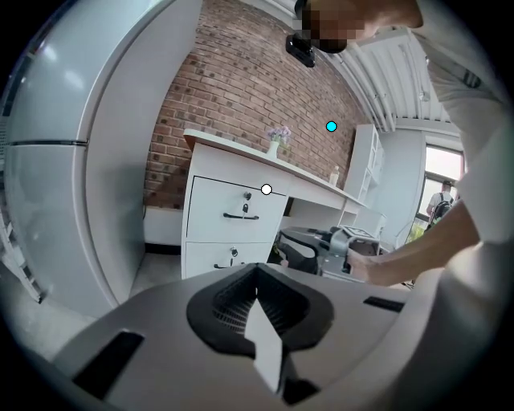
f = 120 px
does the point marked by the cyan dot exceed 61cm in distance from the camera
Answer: yes
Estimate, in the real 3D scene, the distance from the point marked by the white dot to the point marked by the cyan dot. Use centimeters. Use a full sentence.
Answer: A straight line from the point marked by the white dot to the point marked by the cyan dot would be 141.2cm long.
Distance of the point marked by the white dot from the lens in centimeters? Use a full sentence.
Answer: The point marked by the white dot appears at a camera distance of 37.0cm.
